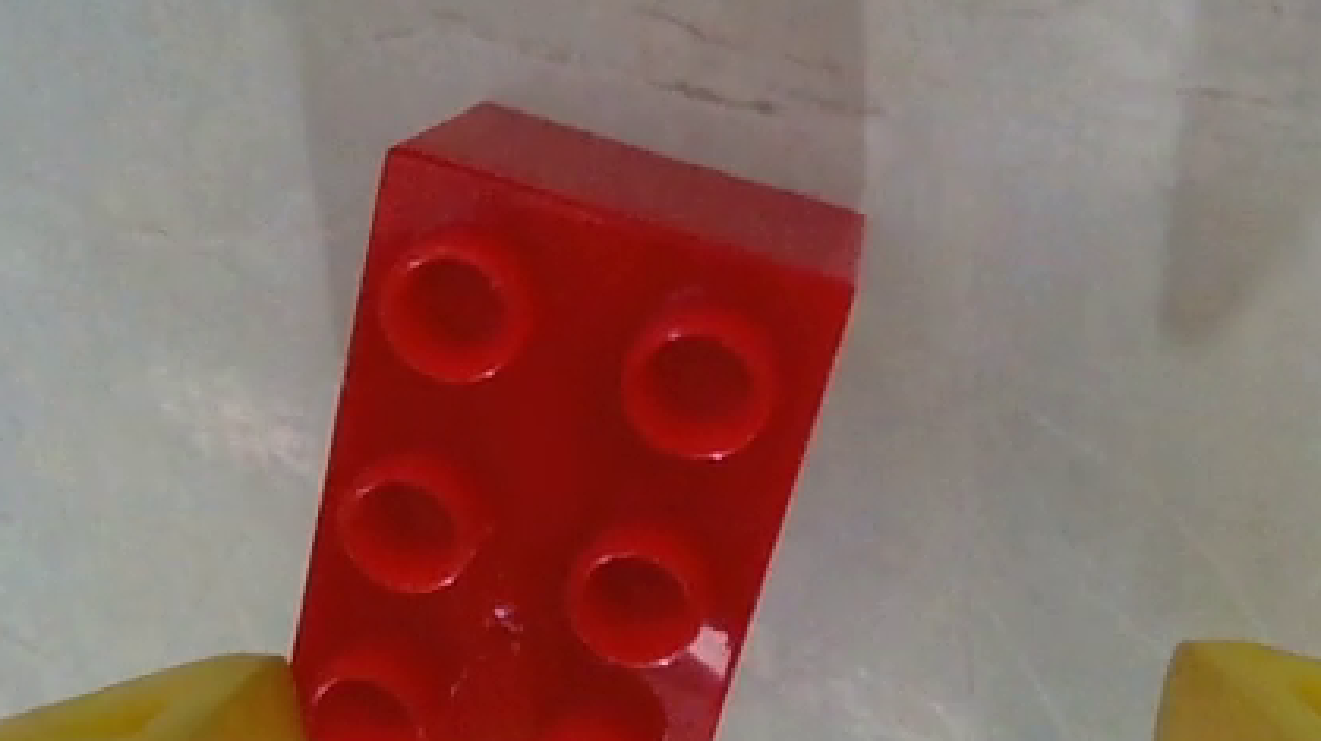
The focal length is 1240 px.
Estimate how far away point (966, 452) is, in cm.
10.0
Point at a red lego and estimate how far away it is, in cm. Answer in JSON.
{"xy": [600, 332], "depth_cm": 8.0}
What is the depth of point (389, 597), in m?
0.088
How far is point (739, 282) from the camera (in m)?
0.078
